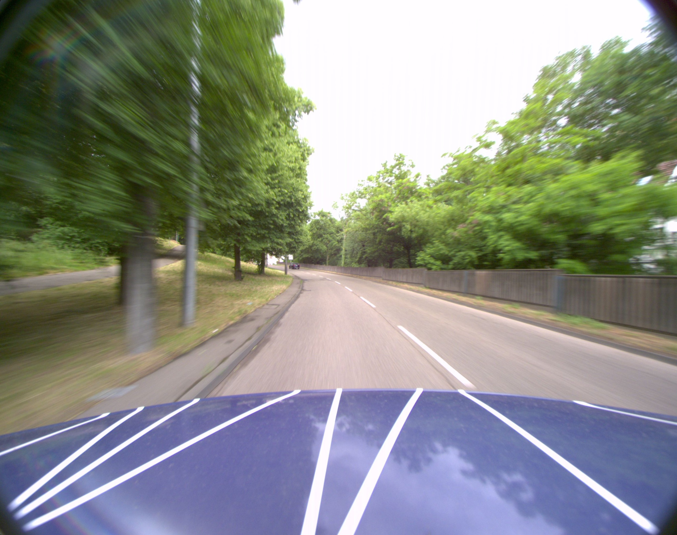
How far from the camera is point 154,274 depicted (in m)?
15.6

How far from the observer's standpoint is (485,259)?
11.9 metres

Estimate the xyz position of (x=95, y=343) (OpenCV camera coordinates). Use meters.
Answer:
(-4.74, 1.42, 4.61)

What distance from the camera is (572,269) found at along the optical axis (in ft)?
23.9

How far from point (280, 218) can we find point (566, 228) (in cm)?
1286

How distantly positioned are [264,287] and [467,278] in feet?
39.4

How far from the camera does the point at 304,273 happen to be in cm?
4212

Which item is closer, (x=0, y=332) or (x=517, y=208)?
(x=0, y=332)

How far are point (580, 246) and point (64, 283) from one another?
2129cm

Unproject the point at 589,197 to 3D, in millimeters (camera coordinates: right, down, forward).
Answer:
(6648, -1933, 6331)

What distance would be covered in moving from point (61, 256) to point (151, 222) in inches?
845

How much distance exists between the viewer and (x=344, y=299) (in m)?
12.3

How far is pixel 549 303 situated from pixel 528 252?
4332 mm

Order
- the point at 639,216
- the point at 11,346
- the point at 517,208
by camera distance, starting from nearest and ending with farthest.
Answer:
the point at 11,346 → the point at 639,216 → the point at 517,208

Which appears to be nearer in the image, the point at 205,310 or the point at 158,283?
the point at 205,310

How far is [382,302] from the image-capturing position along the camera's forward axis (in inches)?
437

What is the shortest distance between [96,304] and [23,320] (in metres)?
2.08

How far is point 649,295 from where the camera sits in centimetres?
416

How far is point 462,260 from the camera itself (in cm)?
1446

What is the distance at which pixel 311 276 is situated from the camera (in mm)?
33858

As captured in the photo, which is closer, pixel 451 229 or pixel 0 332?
pixel 0 332

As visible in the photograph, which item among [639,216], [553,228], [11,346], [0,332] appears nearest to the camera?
[11,346]

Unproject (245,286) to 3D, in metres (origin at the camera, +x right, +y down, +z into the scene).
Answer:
(-6.10, 1.04, 15.34)
